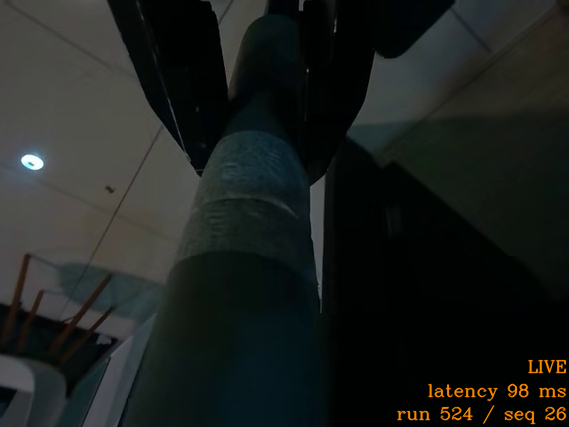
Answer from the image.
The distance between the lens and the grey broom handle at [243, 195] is 6.0 centimeters.
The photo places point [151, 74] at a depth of 6.5 centimeters.
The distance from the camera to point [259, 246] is 5.6 centimeters.
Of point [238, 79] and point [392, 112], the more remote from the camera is point [392, 112].
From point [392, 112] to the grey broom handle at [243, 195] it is 89.8 centimeters.
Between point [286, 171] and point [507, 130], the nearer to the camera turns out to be point [286, 171].
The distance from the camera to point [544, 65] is 79.7 centimeters.
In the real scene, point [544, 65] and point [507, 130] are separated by 15.3 centimeters, point to point.
